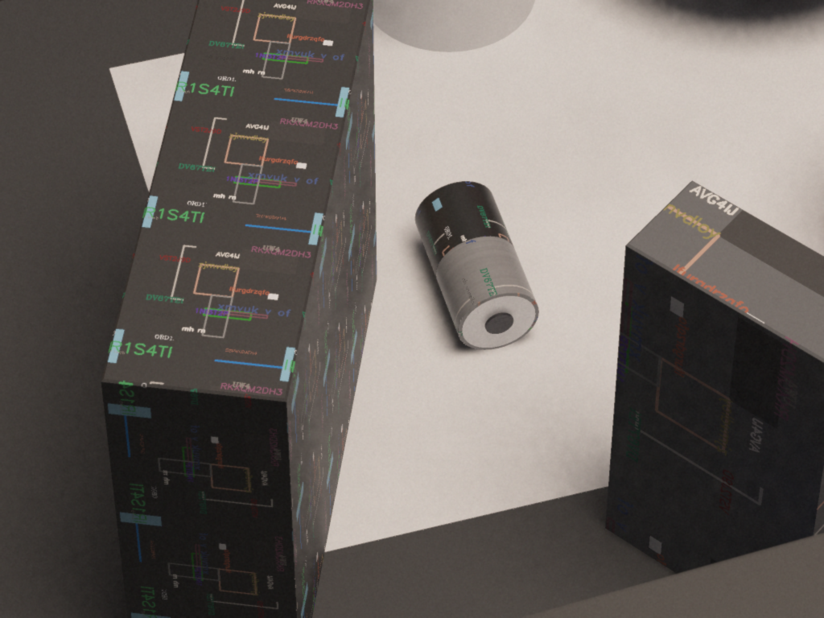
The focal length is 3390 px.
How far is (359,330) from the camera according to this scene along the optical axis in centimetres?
130.4

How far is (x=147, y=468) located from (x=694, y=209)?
20.6cm

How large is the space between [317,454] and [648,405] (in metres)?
0.119

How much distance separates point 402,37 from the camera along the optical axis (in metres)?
1.435

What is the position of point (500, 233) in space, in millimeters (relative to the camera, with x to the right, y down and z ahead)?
(34, -29, 1329)

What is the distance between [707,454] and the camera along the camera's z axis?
119.5cm

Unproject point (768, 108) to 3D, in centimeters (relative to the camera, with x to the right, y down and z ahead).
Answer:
(14.8, -8.4, 141.3)

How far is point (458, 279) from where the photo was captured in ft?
4.315

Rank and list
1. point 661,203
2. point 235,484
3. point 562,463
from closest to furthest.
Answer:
point 235,484 < point 562,463 < point 661,203

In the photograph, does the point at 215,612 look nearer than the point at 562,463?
Yes

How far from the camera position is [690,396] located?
117.9cm

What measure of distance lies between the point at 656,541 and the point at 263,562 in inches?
6.41

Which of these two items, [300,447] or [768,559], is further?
[300,447]

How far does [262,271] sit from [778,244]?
0.175 meters

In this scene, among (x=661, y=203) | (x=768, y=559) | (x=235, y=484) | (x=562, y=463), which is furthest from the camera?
(x=661, y=203)

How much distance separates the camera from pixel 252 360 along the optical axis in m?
1.113

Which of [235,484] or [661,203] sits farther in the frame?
[661,203]

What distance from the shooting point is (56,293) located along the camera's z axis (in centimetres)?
134.8

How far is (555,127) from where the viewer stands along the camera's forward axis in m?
1.406

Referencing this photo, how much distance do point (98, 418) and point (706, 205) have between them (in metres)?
0.277

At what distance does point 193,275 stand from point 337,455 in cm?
15.9

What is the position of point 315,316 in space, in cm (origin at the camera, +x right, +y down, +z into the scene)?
(-3.3, 0.3, 115.6)

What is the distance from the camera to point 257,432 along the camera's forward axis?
1.118 metres
